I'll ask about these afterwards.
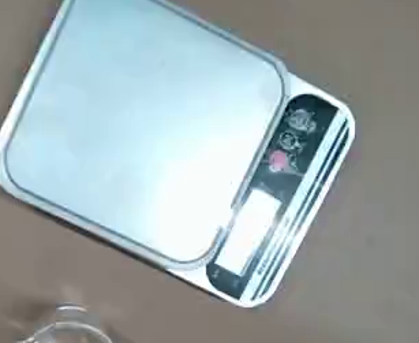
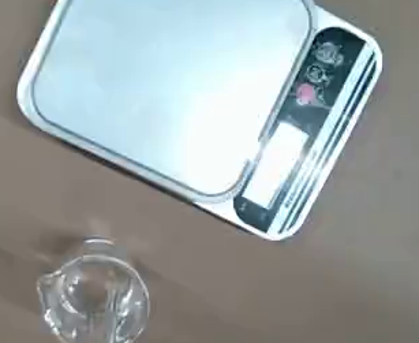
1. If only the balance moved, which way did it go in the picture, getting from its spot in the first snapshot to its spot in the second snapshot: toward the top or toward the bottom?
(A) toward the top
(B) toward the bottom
A
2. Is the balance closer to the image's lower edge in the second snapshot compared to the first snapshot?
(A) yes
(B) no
B
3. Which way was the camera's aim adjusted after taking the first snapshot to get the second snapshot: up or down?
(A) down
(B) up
A
